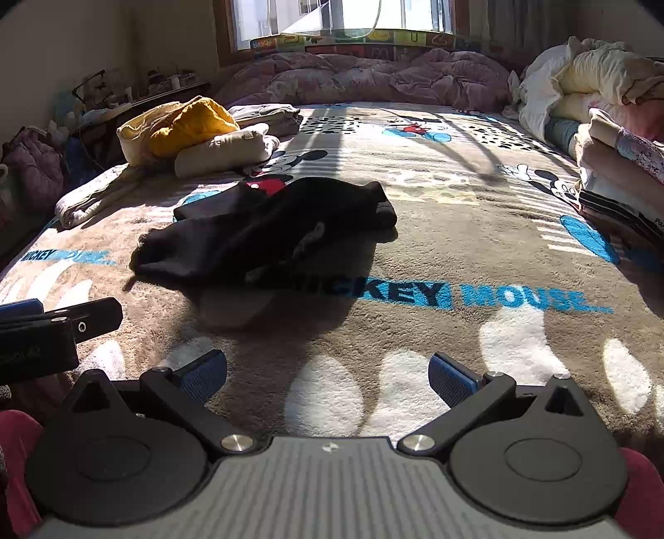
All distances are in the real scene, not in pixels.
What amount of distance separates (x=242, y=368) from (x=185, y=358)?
0.05 meters

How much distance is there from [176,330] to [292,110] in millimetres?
713

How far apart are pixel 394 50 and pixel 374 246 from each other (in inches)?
64.92

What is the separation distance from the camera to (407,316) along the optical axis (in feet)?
0.82

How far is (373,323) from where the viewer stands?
0.814ft

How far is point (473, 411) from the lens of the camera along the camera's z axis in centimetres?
6.7

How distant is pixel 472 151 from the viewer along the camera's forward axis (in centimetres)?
60.2

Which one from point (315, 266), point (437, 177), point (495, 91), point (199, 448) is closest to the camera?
point (199, 448)

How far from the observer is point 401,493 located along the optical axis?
43 millimetres

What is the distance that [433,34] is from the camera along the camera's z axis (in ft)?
4.02

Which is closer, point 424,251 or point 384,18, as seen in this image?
point 424,251

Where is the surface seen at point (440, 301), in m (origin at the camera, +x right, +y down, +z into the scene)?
(0.100, 0.019, 0.262)

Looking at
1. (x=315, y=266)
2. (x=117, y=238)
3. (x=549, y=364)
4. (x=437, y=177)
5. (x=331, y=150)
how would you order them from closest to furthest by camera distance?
(x=549, y=364) → (x=315, y=266) → (x=117, y=238) → (x=437, y=177) → (x=331, y=150)

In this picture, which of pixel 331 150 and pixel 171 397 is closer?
pixel 171 397

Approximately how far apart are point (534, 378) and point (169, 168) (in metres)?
0.74

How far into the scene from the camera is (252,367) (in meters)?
0.22

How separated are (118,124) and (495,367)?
1575mm

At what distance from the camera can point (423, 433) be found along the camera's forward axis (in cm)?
6.0

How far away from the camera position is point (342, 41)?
4.427 ft

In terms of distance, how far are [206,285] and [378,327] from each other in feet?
0.56

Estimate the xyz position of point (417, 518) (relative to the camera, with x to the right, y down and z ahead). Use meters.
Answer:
(0.014, 0.038, 0.036)

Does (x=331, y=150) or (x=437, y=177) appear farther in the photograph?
(x=331, y=150)

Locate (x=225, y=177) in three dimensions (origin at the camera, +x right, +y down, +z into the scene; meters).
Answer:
(-0.193, -0.193, 0.536)
